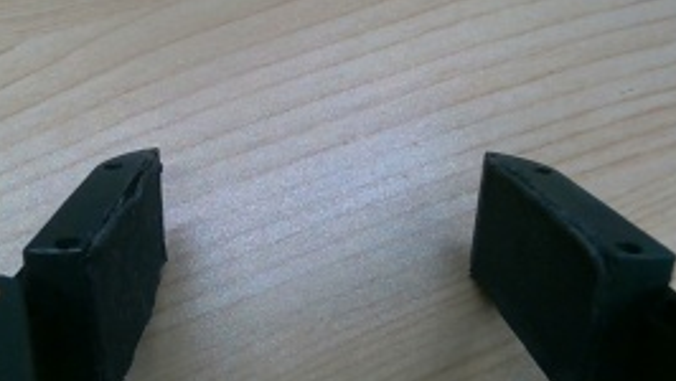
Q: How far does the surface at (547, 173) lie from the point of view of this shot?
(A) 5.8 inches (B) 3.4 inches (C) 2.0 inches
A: (B) 3.4 inches
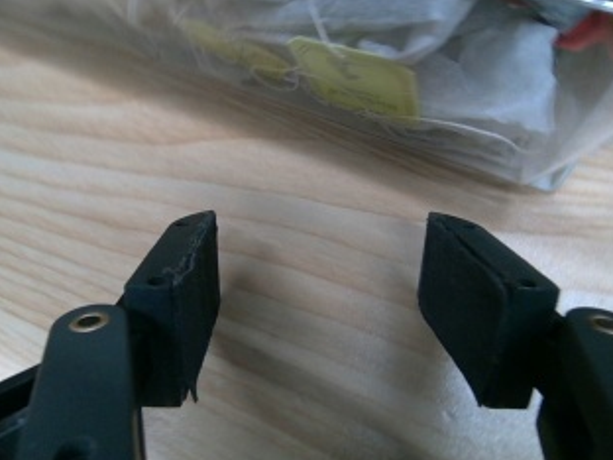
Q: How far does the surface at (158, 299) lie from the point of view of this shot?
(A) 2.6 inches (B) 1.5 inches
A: (A) 2.6 inches
